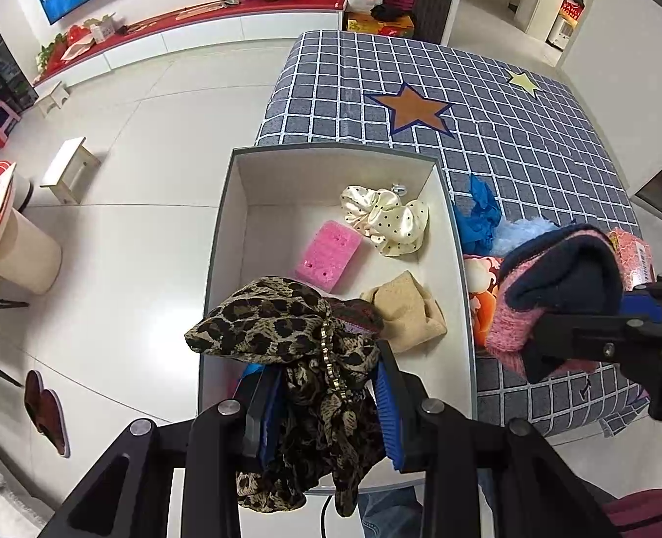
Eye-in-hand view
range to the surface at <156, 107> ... 124.0 cm.
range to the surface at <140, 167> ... 108.4 cm.
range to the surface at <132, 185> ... 104.7 cm.
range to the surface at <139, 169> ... 107.7 cm.
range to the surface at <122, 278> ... 89.6 cm.
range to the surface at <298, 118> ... 40.4 cm.
